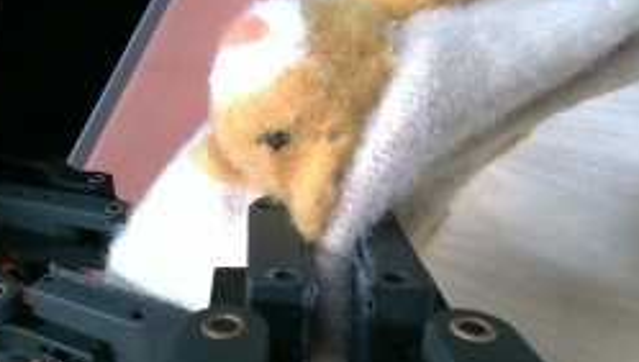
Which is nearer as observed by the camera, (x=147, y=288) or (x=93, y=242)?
(x=147, y=288)

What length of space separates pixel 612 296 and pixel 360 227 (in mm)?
156

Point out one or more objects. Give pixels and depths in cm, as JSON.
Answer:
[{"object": "animal", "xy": [293, 106], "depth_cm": 8.7}]

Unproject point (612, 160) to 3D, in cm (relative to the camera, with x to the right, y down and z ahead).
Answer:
(11.3, -0.8, 23.1)

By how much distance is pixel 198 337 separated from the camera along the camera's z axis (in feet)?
0.195

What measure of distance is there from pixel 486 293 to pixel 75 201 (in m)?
0.168

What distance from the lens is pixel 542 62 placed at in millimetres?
90

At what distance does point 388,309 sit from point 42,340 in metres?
0.084

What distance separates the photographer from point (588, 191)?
0.231 meters

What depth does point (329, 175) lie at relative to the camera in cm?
9.0

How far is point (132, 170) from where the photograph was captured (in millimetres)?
407

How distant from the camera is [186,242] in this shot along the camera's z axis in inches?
5.04

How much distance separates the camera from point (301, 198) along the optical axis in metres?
0.091

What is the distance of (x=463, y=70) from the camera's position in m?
0.090

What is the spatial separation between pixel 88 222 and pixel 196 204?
0.049 meters

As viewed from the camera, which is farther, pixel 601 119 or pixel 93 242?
pixel 601 119

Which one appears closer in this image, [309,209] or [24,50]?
[309,209]

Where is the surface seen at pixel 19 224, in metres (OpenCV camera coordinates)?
(-0.093, 0.013, 0.162)
